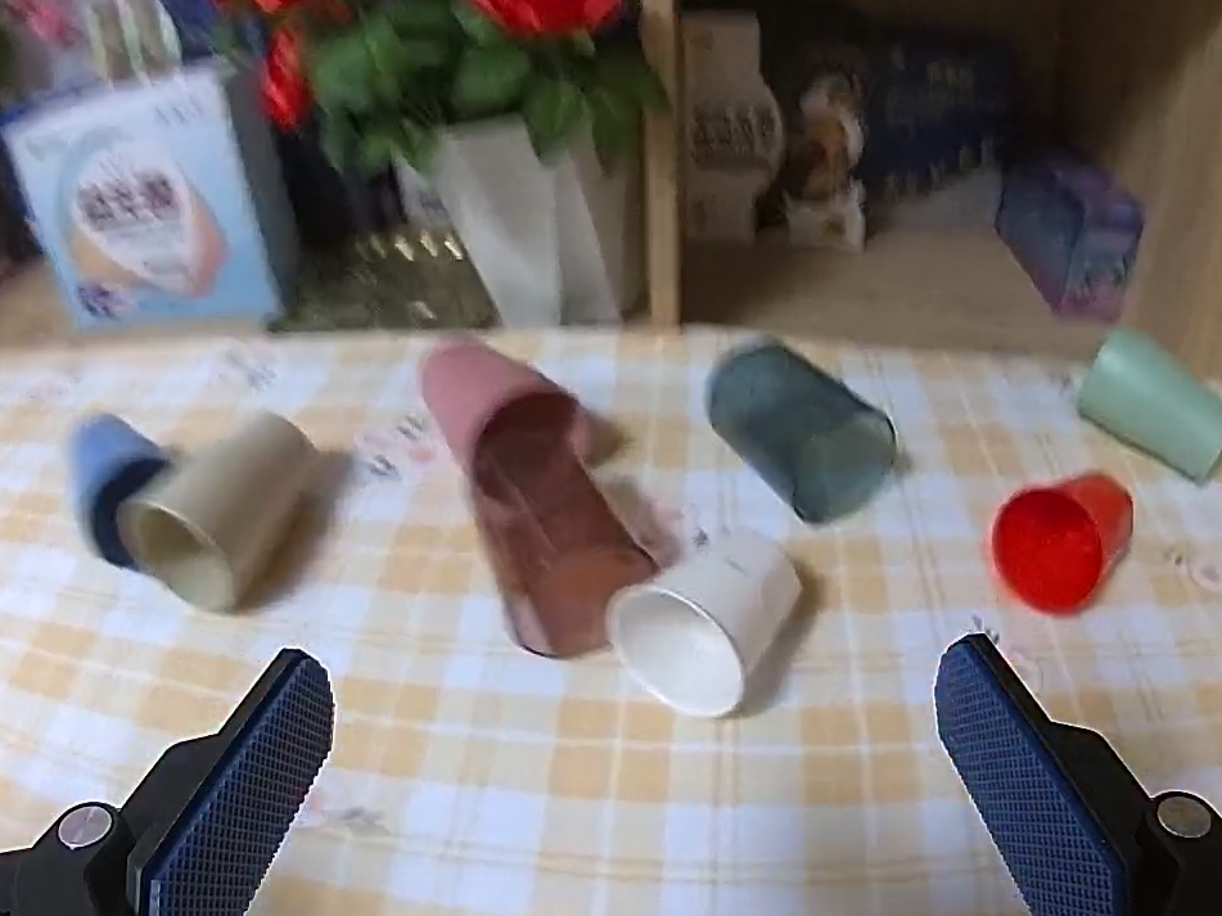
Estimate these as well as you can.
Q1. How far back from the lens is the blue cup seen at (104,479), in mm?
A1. 365

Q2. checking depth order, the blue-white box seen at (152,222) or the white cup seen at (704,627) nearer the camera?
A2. white cup

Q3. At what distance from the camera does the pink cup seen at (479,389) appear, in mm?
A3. 410

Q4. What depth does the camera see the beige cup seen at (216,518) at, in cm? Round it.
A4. 35

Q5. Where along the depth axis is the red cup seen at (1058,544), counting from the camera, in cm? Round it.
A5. 37

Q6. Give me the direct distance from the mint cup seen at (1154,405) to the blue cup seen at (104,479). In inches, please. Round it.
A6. 24

